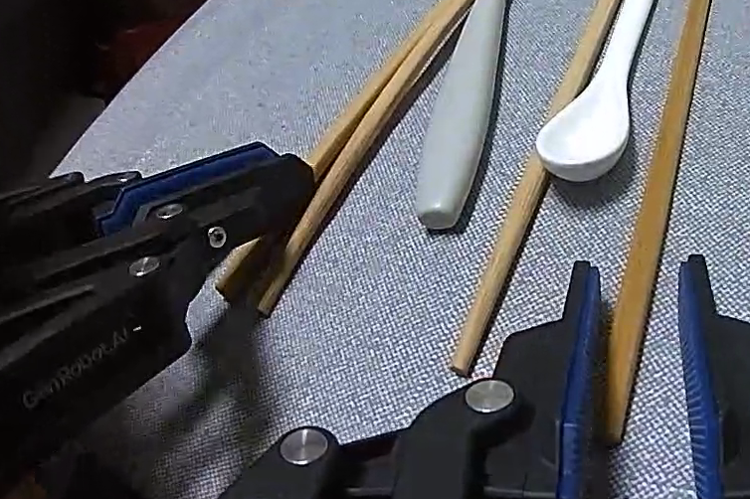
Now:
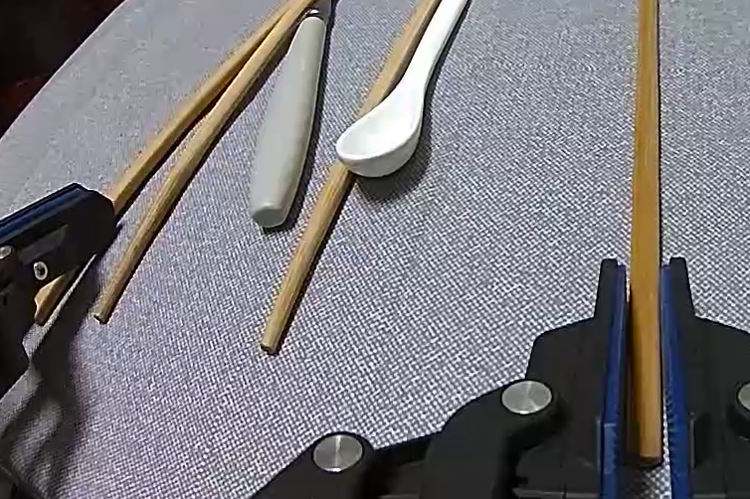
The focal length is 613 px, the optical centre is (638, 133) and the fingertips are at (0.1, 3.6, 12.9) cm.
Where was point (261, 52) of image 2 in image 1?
[438, 27]
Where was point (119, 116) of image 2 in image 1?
[258, 83]
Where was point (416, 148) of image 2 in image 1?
[624, 151]
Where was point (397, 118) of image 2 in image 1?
[599, 115]
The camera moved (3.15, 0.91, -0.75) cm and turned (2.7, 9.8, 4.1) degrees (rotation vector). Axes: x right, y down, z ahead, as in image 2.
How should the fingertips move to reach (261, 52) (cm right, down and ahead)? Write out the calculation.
Same point in image 1: (438, 27)
Lens distortion: too large to triangulate
Depth by eye: about 19.8 cm
Right of the camera: about -14.3 cm
Down from the camera: about -3.1 cm
Offset = (right, down, depth) - fingertips = (-14.3, -3.1, 19.8) - (0.1, 3.6, 12.9) = (-14.4, -6.7, 6.9) cm
Would closing now pinch that exact spot? no
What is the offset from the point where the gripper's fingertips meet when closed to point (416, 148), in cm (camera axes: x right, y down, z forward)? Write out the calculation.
Same point in image 1: (624, 151)
Lens distortion: too large to triangulate
Depth by eye: about 16.7 cm
Right of the camera: about -6.4 cm
Down from the camera: about 0.4 cm
Offset = (right, down, depth) - fingertips = (-6.4, 0.4, 16.7) - (0.1, 3.6, 12.9) = (-6.5, -3.2, 3.8) cm
Would closing now pinch that exact spot? no
